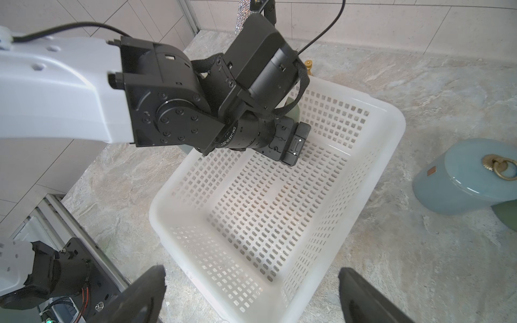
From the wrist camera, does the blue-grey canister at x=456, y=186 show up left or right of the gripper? right
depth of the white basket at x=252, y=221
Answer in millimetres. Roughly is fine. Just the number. 355
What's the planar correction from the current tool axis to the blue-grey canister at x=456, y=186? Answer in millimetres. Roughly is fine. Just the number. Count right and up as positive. [262, -34]
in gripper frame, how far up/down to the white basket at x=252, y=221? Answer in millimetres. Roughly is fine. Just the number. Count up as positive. -156
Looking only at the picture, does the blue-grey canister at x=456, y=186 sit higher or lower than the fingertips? higher
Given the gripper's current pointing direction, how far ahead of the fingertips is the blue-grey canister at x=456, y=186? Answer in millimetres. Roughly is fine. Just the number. 138
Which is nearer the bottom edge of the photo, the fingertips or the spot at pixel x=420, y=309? the spot at pixel x=420, y=309
